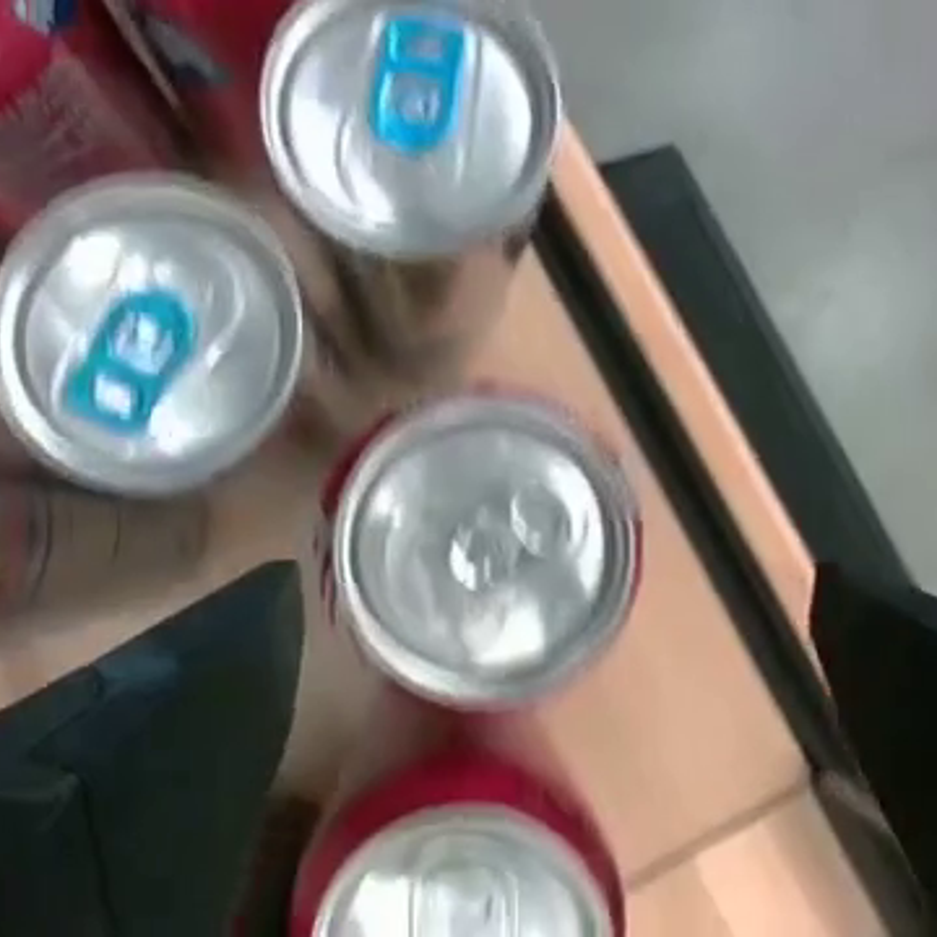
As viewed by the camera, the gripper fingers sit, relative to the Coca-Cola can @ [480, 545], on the right.
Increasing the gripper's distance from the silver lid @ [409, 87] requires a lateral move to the right.
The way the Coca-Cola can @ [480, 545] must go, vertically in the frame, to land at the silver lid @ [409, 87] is up.
